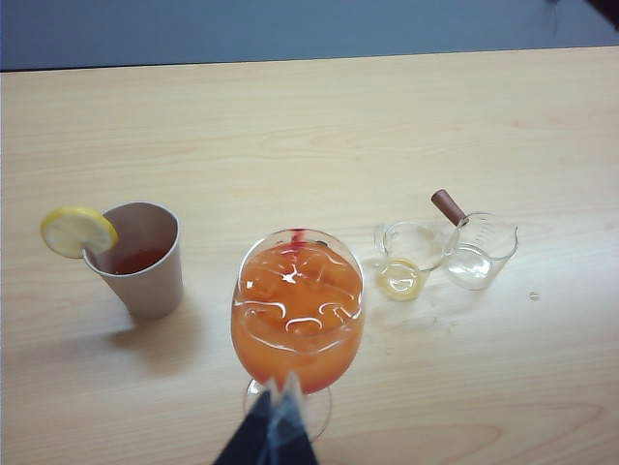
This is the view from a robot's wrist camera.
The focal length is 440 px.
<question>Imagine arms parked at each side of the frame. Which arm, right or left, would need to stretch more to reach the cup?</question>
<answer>Right.</answer>
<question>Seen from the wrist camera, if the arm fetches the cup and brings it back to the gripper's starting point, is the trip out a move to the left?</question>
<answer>Yes.</answer>
